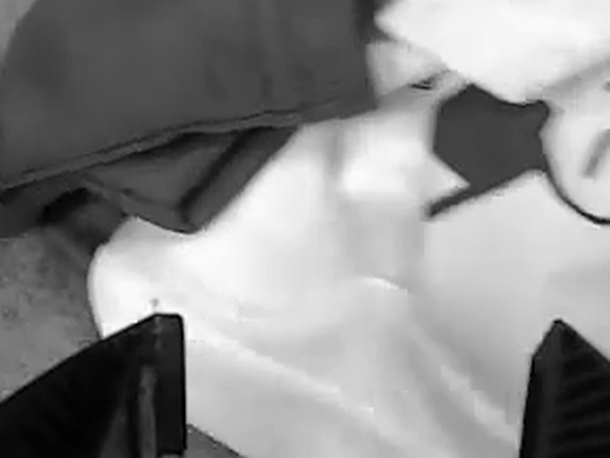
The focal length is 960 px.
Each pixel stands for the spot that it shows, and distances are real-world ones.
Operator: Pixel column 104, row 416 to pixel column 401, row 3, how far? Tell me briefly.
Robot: About 144 millimeters.
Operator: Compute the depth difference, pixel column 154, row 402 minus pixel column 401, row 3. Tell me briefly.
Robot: -102 millimeters, approximately.
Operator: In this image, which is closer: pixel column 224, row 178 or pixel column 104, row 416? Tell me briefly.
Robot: It looks like pixel column 104, row 416 is nearer.
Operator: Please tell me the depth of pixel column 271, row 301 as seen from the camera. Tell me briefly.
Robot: Approximately 231 millimeters.
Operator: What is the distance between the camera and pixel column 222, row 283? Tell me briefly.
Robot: Estimated at 232 millimeters.
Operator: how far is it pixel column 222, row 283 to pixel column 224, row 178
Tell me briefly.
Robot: It's about 25 millimeters.
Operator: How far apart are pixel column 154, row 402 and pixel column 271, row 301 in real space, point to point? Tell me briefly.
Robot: It's about 110 millimeters.
